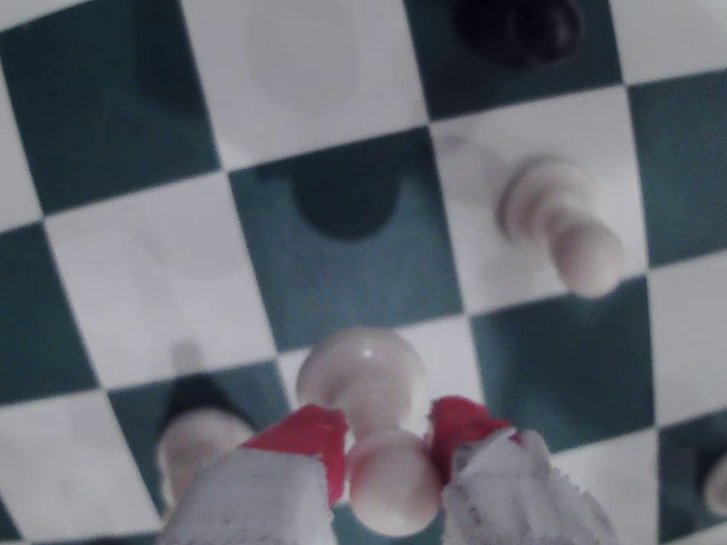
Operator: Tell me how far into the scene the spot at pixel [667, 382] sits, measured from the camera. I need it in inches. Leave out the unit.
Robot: 6.6
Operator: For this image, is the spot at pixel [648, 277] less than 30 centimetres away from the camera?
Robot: Yes.
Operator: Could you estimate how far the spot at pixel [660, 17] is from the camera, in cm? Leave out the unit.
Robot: 13.9
